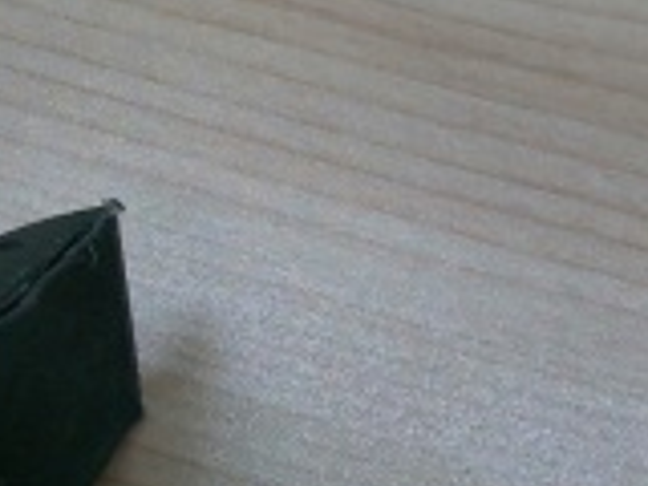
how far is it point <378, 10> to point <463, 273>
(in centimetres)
4.0 cm
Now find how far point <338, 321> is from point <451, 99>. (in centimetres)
3.2 cm
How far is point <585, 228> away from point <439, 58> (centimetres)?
3.0 cm
